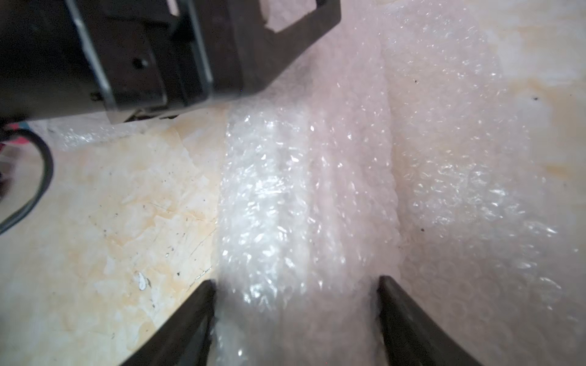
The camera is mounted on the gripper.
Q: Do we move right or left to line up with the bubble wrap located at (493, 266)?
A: Right, as far as I can tell.
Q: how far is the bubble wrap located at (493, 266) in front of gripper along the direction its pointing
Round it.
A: Around 0.03 metres forward.
